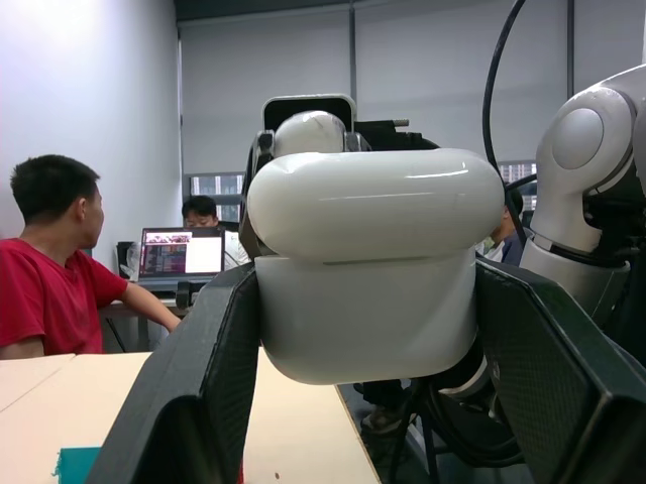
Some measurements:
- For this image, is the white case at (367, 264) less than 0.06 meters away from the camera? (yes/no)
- No.
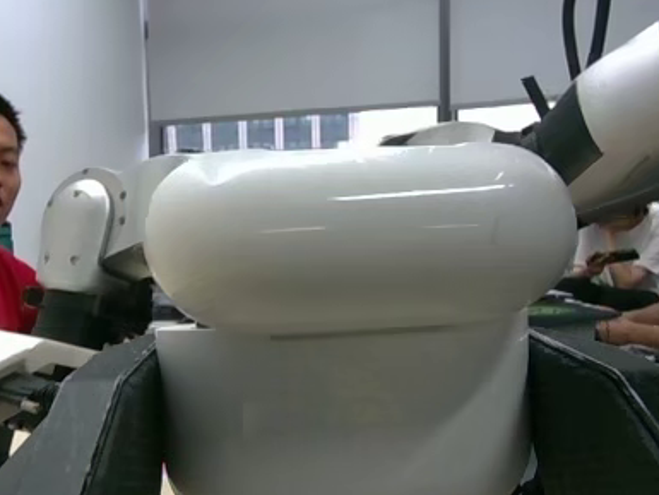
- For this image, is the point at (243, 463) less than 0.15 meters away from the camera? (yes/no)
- Yes.
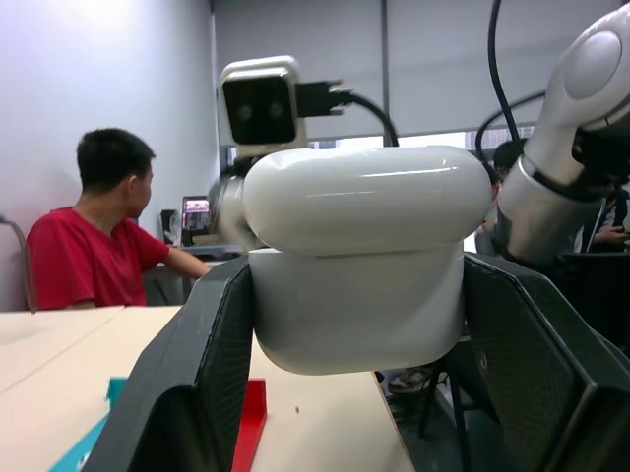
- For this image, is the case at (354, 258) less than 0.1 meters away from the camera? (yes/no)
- Yes.
